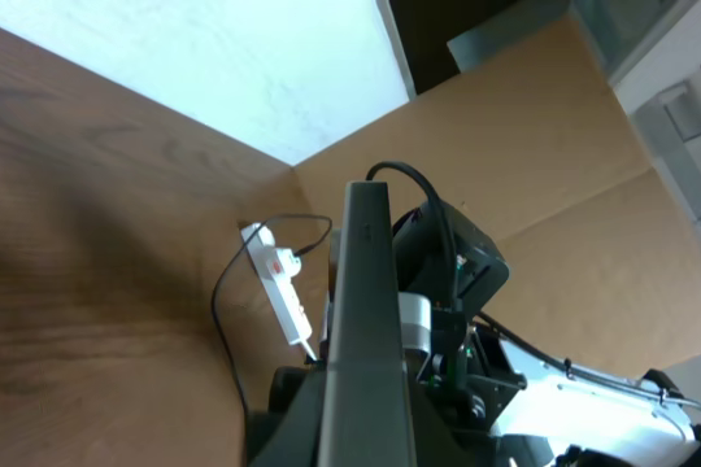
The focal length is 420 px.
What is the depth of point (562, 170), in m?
0.950
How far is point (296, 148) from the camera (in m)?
1.062
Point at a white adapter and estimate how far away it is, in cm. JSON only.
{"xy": [277, 265], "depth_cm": 68.1}
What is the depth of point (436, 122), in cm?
102.3
